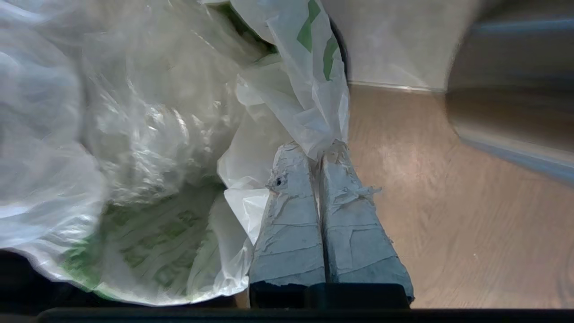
Operator: 50 inches — is the point at (414, 243) closer than that to the camera? True or false?
Robot: True.
Operator: 11 inches — is the point at (468, 302) closer than that to the camera? True or false?
Robot: False.
Operator: 10 inches — is the point at (485, 86) closer than that to the camera? True or false?
Robot: False.
Operator: 13 inches — is the point at (495, 213) closer than that to the camera? True or false?
Robot: False.
